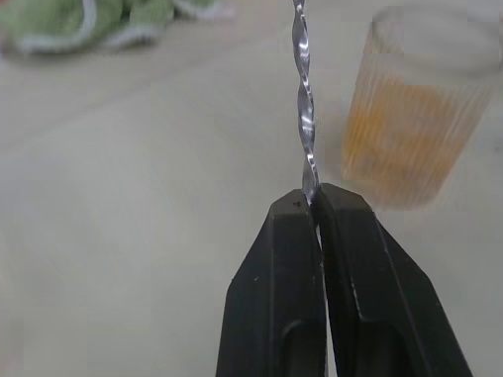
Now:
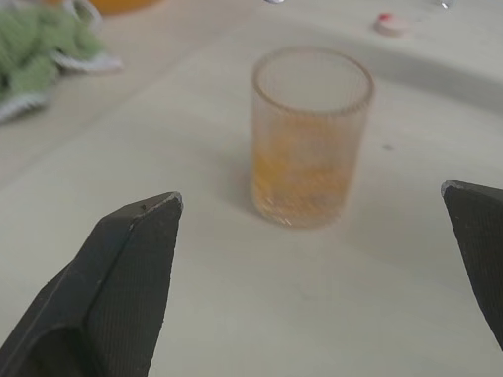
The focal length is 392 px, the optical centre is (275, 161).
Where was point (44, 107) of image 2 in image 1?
[154, 43]
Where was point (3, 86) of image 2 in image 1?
[124, 16]
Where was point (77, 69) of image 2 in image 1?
[190, 15]
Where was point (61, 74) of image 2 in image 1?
[174, 17]
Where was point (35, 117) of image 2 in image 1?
[145, 50]
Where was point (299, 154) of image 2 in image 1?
[404, 118]
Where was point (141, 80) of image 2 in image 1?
[248, 34]
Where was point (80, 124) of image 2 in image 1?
[184, 63]
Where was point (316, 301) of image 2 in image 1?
hidden
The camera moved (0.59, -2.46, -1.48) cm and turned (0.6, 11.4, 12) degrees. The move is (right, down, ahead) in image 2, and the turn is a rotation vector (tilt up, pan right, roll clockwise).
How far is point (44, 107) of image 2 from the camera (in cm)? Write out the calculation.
Same point in image 1: (154, 43)
Lens distortion: small
Without the rotation = (154, 43) rotated by (-0.6, -11.4, -12) degrees = (38, 75)
Shift in y = 75 - 107 = -32 px
Pixels from centre = 75 - 161 = -86 px
Depth = (focal length * move down - pixels from centre * move ahead) / shift = (392 * (-2.46) - (-86) * (-1.48)) / (-32) = (-964.32 - 127.28) / (-32) = -1091.6 / (-32) = 34.1 cm
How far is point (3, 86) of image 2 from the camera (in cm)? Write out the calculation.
Same point in image 1: (124, 16)
Lens distortion: small
Without the rotation = (124, 16) rotated by (-0.6, -11.4, -12) degrees = (-4, 51)
Shift in y = 51 - 86 = -35 px
Pixels from centre = 51 - 161 = -110 px
Depth = (focal length * move down - pixels from centre * move ahead) / shift = (392 * (-2.46) - (-110) * (-1.48)) / (-35) = (-964.32 - 162.8) / (-35) = -1127.12 / (-35) = 32.2 cm
